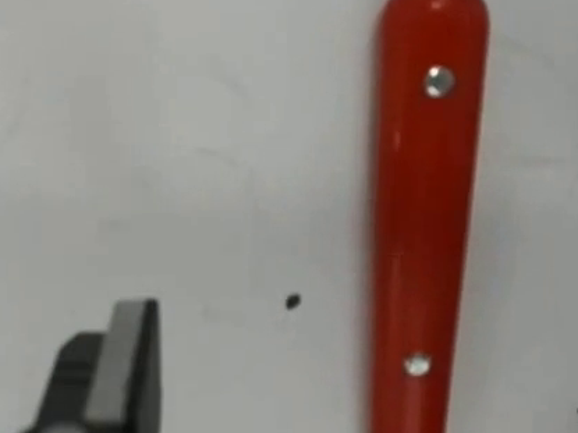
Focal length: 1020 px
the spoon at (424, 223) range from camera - 175 millimetres
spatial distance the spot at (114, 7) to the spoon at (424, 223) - 64 millimetres
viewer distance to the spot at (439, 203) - 174 millimetres
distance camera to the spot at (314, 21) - 173 millimetres
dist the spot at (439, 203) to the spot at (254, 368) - 47 millimetres
